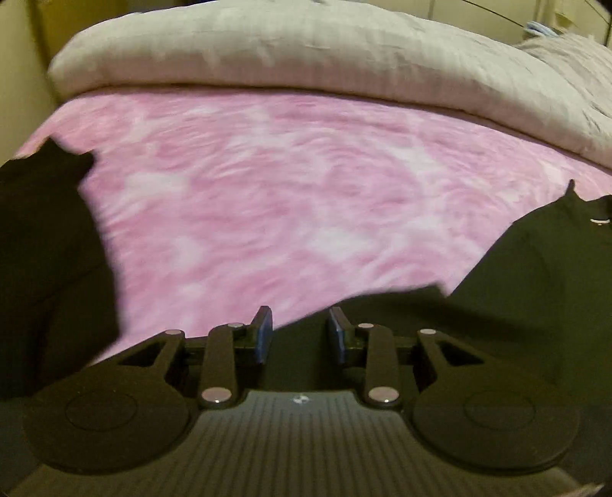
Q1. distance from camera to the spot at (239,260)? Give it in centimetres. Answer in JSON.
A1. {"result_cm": 20.1}

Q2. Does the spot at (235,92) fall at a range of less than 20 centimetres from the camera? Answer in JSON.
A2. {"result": false}

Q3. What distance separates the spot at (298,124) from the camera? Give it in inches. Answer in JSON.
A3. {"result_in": 11.5}

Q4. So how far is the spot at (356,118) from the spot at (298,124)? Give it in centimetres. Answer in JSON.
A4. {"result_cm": 7.0}

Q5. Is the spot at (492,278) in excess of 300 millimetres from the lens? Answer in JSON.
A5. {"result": false}

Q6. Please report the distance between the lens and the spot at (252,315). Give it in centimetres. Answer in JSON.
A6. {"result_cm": 17.8}

